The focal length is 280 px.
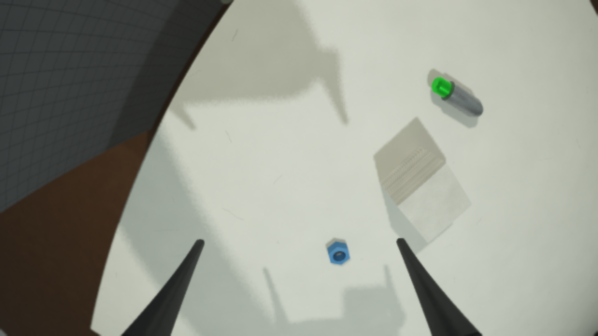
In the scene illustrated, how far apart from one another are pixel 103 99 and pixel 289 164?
1.966ft

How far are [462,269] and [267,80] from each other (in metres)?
0.296

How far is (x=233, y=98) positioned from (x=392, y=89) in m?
0.129

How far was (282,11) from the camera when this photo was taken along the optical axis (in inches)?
7.59

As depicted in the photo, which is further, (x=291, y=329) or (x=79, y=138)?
(x=79, y=138)

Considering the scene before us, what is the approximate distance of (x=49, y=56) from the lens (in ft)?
1.009

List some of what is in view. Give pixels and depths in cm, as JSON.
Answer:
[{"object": "plug", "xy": [458, 97], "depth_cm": 19.8}, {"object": "nut", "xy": [340, 257], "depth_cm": 26.1}]

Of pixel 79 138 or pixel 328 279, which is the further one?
pixel 79 138

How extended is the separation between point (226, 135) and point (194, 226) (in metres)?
0.095

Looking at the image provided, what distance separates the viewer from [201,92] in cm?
21.2

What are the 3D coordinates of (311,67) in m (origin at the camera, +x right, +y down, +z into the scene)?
(0.010, -0.077, 0.208)

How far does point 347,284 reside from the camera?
0.915 ft

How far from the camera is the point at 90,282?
1.333 metres

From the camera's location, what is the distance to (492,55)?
0.203 meters

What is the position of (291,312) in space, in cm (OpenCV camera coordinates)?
(-0.9, 16.4, 29.1)

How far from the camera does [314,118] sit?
0.221 meters

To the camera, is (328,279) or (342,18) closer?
(342,18)

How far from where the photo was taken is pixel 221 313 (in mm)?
292
